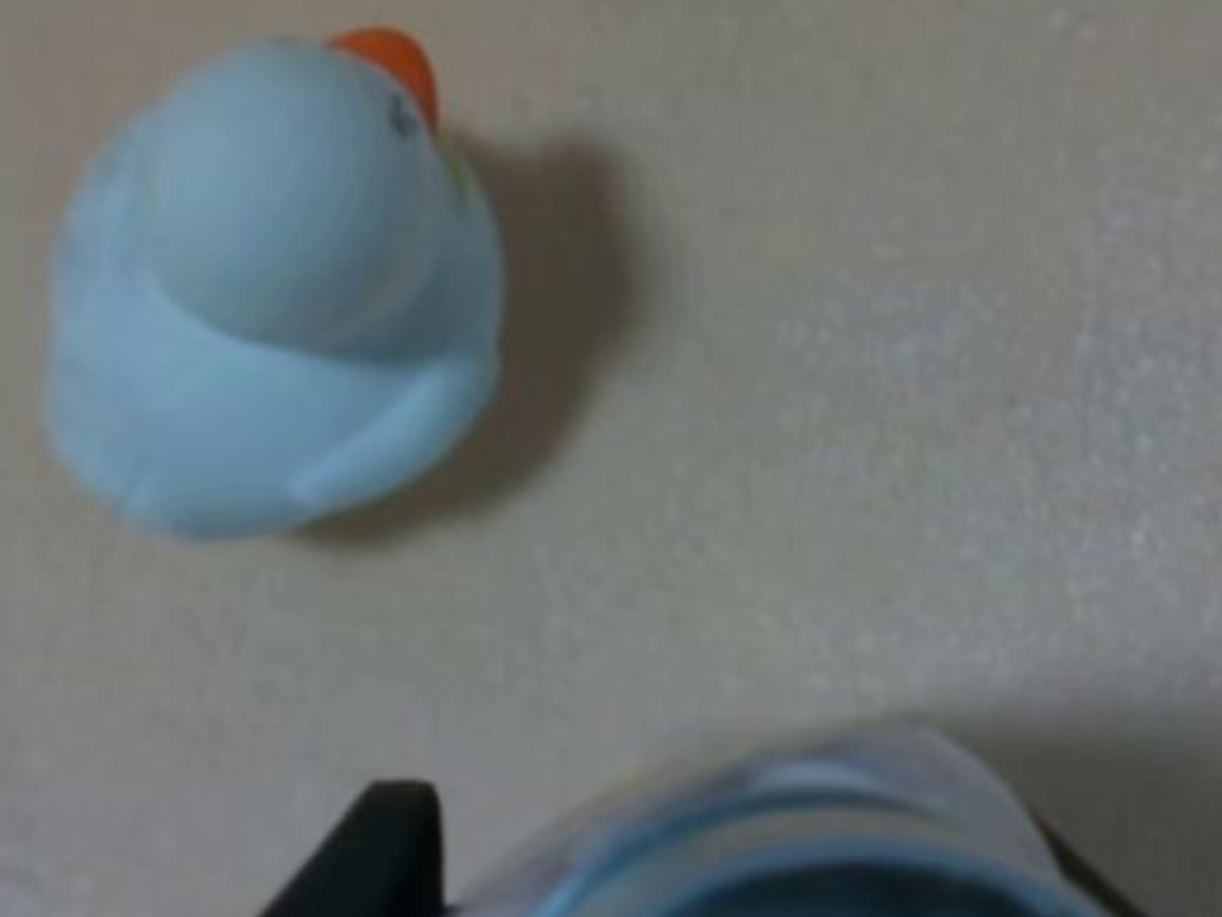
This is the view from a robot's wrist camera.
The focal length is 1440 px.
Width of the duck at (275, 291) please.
I'd say 4.9 centimeters.
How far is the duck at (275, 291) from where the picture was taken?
Its depth is about 14.0 centimeters.
